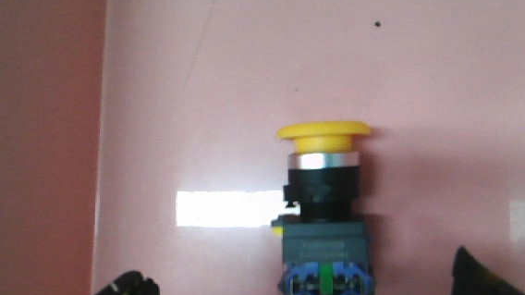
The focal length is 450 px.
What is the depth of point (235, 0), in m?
0.210
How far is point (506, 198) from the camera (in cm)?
19.5
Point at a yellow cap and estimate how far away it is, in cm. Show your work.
Location: (319, 136)
Endpoints: (323, 122), (324, 152)
Size in the image = √((324 − 323)² + (152 − 122)²) = 30 px
Physical size ≈ 1.1 cm
Distance from the camera = focal length × physical size ÷ size in the image = 450 × 1.1 ÷ 30 = 16.5 cm
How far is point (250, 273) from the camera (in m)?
0.204
